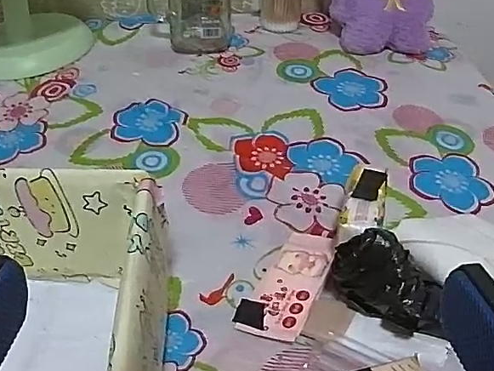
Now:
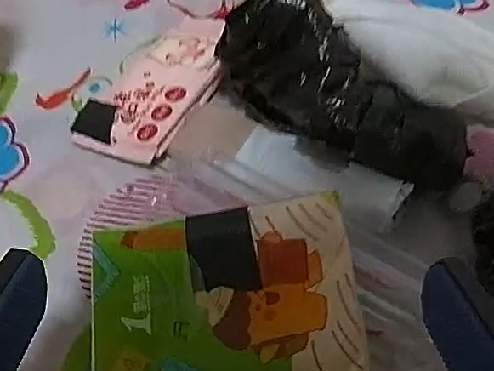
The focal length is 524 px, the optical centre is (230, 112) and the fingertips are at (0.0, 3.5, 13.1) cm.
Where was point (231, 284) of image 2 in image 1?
out of view
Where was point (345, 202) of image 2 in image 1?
[418, 359]
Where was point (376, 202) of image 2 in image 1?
[432, 355]
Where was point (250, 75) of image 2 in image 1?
[353, 285]
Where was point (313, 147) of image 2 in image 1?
[392, 325]
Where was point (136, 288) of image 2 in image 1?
out of view
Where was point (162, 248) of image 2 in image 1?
out of view
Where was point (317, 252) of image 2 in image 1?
out of view
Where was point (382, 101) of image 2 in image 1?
[434, 296]
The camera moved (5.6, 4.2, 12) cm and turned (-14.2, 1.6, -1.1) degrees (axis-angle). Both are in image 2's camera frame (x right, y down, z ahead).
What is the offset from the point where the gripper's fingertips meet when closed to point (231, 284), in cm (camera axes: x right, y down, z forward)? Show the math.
In image 1: out of view, so can't triangulate
Estimated depth ~ 12.5 cm
Right of the camera = (x - centre x) * depth / focal length = (231 - 230) * 12.5 / 524 = 0.0 cm
Down from the camera = (y - centre y) * depth / focal length = (284 - 112) * 12.5 / 524 = 4.1 cm
Offset = (right, down, depth) - fingertips = (0.0, 4.1, 12.5) - (0.0, 3.5, 13.1) = (0.0, 0.6, -0.6) cm
Between the fingers? yes
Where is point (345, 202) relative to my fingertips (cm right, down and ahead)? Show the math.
In image 1: (418, 359)
Lens distortion: too large to triangulate
Estimated depth ~ 17.1 cm
Right of the camera ~ 3.9 cm
Down from the camera ~ 3.0 cm
Offset = (right, down, depth) - fingertips = (3.9, 3.0, 17.1) - (0.0, 3.5, 13.1) = (3.9, -0.5, 4.0) cm
Between the fingers? no
